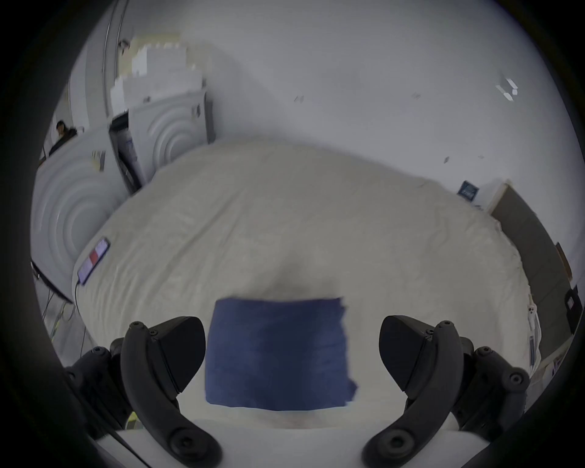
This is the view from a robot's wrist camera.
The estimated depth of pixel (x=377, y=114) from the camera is 0.73 meters.
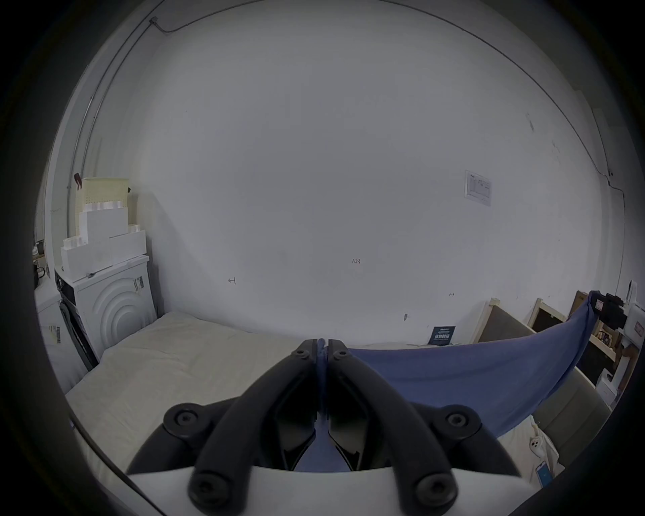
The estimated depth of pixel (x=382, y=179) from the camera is 0.83 meters.
